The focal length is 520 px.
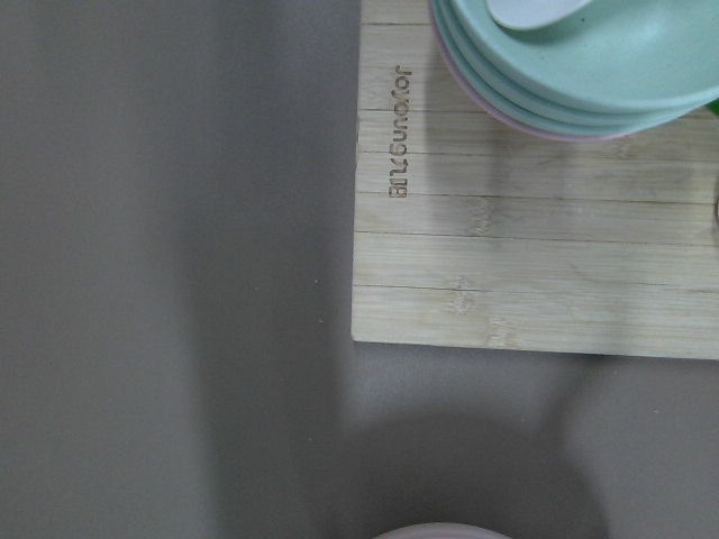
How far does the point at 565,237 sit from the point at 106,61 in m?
0.285

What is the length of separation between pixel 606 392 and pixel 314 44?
266mm

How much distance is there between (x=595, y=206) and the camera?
28.1 cm

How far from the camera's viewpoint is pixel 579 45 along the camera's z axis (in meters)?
0.217

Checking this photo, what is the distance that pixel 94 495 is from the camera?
346mm

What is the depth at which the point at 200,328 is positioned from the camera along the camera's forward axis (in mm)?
324

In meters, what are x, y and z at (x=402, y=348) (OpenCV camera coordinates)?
(0.025, 0.049, 0.315)

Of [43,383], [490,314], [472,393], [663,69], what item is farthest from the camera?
[43,383]

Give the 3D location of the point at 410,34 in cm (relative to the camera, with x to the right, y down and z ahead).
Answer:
(2.6, -12.5, 27.7)

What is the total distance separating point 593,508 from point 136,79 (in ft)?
1.245

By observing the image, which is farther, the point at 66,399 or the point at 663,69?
the point at 66,399

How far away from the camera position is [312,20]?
295 mm

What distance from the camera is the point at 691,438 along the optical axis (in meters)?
0.308

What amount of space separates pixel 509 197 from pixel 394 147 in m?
0.068

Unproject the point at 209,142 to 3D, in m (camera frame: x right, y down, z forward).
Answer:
(-0.090, -0.075, 0.309)

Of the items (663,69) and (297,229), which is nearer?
(663,69)

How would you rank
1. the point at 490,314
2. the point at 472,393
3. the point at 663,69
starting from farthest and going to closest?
the point at 472,393, the point at 490,314, the point at 663,69

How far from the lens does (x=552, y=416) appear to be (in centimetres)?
31.3

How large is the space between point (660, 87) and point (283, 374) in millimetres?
246

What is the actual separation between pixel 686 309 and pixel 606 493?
12.3 centimetres

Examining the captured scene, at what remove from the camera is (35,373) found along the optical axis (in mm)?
338

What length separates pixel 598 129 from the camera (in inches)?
7.86

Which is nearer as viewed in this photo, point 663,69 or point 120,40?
point 663,69
